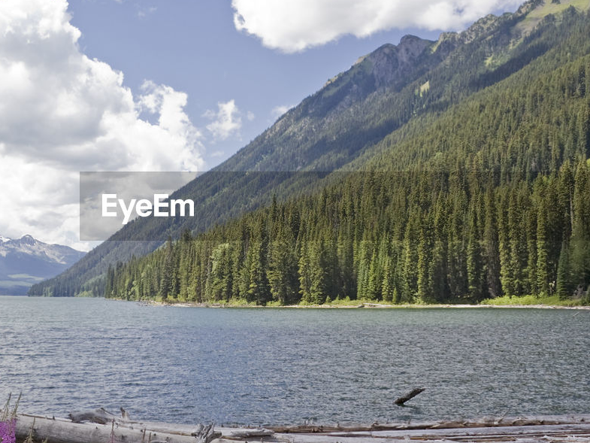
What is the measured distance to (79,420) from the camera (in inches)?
625

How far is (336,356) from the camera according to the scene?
141 feet

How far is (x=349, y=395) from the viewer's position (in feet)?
95.3

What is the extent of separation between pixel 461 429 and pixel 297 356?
1047 inches

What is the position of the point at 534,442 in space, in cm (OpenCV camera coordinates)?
(602, 566, 1457)

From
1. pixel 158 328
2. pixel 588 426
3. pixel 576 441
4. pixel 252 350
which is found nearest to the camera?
pixel 576 441

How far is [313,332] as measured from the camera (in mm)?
63757

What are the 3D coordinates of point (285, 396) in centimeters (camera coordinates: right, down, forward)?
(-65, 943, 2861)

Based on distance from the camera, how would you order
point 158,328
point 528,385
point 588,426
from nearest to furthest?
point 588,426 < point 528,385 < point 158,328

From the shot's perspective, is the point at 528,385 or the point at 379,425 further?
the point at 528,385

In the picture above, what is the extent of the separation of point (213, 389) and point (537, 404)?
1674 cm

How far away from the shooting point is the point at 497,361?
4059 centimetres

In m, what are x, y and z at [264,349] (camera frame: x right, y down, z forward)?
(-2.92, 11.68, 48.10)

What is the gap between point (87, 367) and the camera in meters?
38.2

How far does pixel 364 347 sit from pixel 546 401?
22.0 m

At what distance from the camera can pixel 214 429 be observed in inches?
564

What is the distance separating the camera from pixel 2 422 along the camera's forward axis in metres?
6.77

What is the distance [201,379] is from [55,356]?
1758cm

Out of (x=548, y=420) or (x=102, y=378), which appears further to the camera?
(x=102, y=378)

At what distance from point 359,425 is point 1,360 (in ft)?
115

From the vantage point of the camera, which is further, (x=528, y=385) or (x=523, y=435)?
(x=528, y=385)

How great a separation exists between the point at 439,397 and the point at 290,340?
27206mm

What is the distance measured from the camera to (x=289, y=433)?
1609 centimetres
